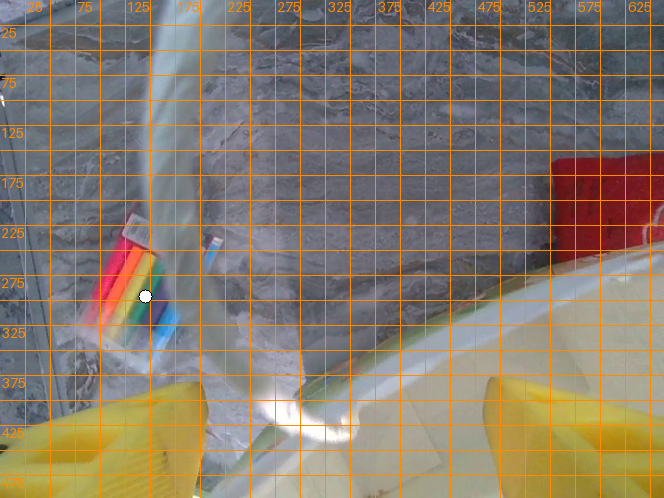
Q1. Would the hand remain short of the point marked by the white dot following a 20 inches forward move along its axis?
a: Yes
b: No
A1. b: No

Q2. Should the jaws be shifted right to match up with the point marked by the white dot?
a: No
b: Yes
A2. a: No

